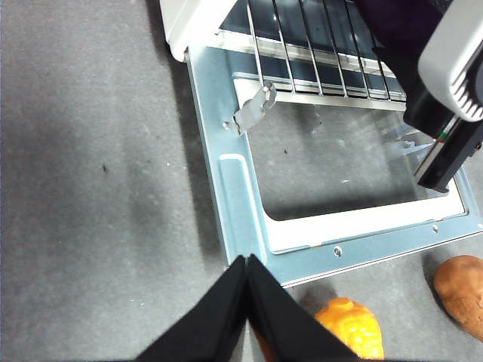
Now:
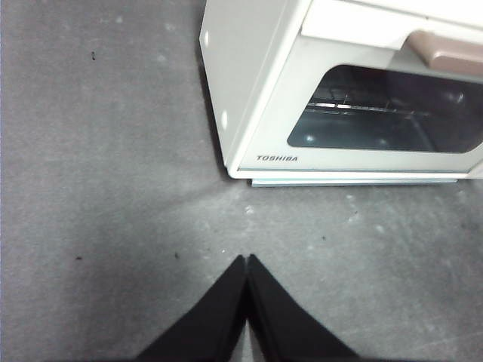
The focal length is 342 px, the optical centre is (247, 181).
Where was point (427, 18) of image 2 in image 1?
out of view
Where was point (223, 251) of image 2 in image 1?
[167, 164]
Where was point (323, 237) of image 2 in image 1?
[284, 151]
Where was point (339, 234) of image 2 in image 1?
[301, 148]
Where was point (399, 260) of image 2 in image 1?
[356, 178]
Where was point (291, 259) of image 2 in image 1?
hidden
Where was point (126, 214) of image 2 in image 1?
[24, 105]
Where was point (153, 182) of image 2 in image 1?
[64, 59]
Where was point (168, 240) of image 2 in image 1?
[92, 148]
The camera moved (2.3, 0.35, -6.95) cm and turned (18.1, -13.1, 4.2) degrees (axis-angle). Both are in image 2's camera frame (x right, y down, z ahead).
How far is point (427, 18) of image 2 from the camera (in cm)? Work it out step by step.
Same point in image 1: out of view, so can't triangulate
Depth by eye ~ 21.2 cm
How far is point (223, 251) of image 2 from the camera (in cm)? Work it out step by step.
Same point in image 1: (167, 164)
Lens distortion: small
With the camera's turn undone = (167, 164) rotated by (-18.1, 13.1, -4.2) degrees = (249, 277)
Disparity in x = 249 - 223 = 26 px
Pixels from centre = 249 - 247 = 2 px
Depth = (focal length * move right - pixels from centre * move ahead) / disparity = (342 * 2.3 - 2 * (-6.95)) / 26 = (786.6 - (-13.9)) / 26 = 800.5 / 26 = 30.8 cm
